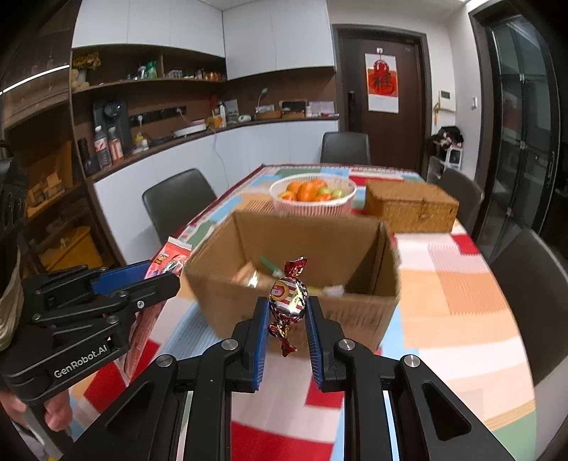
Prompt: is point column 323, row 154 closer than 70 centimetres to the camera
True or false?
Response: False

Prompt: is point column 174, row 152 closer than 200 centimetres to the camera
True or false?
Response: True

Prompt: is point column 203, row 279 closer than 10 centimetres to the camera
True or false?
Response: False

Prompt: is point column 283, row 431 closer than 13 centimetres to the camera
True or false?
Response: False

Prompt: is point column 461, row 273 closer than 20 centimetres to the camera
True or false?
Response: False

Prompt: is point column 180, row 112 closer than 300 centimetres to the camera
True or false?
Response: True

